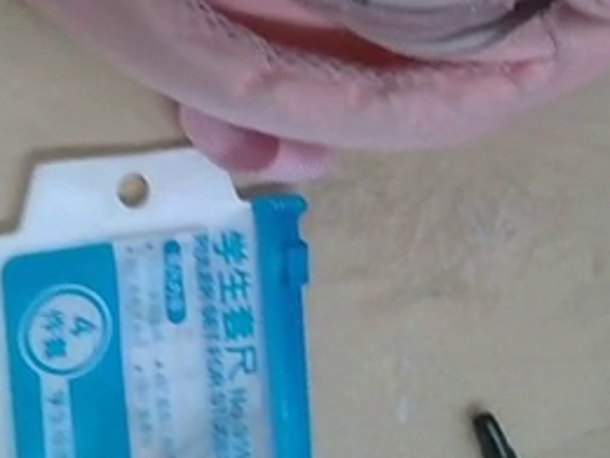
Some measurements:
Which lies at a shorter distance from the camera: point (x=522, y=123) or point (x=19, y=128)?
Point (x=19, y=128)
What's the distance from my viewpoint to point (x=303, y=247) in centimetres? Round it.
24 centimetres
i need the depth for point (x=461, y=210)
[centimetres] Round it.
28 centimetres
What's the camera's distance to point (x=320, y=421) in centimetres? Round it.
25 centimetres
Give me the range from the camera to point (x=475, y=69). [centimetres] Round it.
21 centimetres
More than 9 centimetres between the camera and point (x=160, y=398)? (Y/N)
Y
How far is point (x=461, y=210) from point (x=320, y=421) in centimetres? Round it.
7 centimetres
